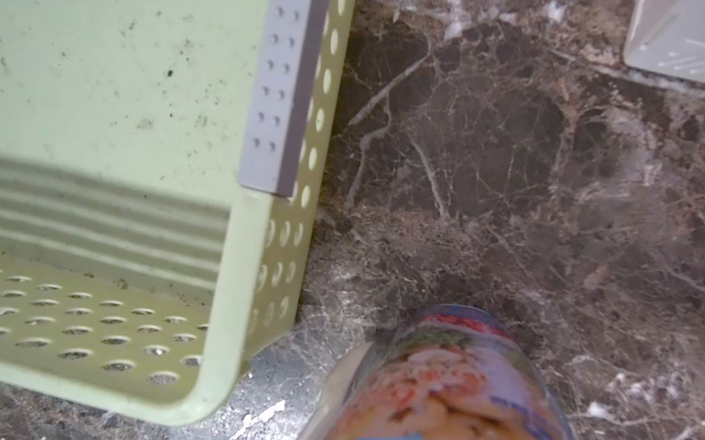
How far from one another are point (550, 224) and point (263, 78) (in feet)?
0.420

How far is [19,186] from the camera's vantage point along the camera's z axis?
23.7 cm

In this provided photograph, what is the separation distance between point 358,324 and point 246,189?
0.313ft

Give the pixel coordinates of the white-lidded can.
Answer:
(448, 396)

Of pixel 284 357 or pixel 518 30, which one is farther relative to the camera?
pixel 284 357

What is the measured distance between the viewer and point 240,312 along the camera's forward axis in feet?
0.392

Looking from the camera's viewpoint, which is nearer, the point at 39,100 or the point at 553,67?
the point at 553,67

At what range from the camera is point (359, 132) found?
19.8cm

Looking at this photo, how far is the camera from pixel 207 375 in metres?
0.120

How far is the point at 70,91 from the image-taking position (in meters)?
0.232

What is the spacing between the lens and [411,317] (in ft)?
0.613

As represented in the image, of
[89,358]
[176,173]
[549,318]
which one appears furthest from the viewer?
[176,173]

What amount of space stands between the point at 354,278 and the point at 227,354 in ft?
0.277

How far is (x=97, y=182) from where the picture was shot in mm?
228

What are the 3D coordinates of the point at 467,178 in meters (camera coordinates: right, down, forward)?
(0.052, -0.017, 0.185)

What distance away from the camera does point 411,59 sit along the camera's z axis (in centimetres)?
19.4

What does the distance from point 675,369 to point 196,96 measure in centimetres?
24.6

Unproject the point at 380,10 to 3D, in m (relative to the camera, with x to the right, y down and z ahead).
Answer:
(0.015, -0.086, 0.198)
